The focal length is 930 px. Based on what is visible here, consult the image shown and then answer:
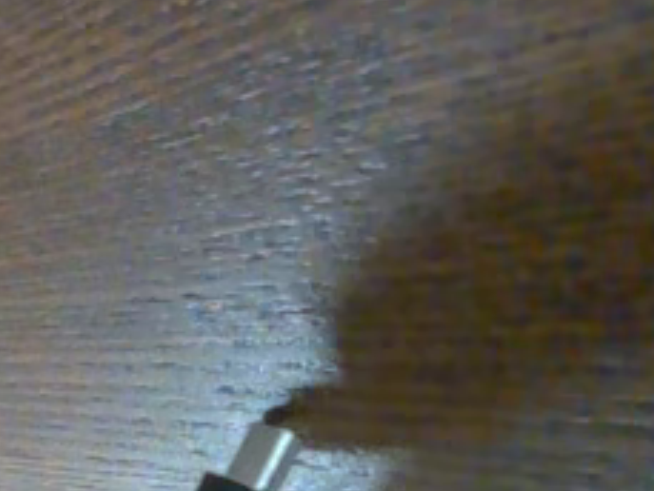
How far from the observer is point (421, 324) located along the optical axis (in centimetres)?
8.4

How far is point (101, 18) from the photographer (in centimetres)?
9.0

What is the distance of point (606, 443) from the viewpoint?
79mm

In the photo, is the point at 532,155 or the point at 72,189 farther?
the point at 72,189

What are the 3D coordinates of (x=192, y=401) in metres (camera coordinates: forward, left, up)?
(0.108, 0.016, -0.018)

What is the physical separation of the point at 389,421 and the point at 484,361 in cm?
1.4

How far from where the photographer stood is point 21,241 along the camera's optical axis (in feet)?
0.38

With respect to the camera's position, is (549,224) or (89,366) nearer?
(549,224)

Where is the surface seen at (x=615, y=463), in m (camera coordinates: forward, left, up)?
(0.079, -0.022, -0.018)

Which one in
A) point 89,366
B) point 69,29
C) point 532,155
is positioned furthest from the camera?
point 89,366

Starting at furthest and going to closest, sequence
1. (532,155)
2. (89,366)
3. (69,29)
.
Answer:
(89,366)
(69,29)
(532,155)

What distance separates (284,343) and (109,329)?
2.7 cm

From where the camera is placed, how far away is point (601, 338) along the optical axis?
0.247ft

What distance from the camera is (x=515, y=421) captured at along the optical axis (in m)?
0.08

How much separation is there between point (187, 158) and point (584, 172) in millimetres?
38

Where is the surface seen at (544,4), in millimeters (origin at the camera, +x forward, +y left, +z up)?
(67, -14, 16)

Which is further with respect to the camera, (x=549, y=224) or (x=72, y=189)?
(x=72, y=189)

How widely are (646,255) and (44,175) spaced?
0.216ft

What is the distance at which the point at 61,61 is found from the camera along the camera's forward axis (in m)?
0.10

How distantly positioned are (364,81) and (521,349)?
0.99 inches

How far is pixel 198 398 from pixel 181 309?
0.039ft

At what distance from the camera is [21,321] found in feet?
0.40

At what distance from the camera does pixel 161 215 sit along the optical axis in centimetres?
9.7
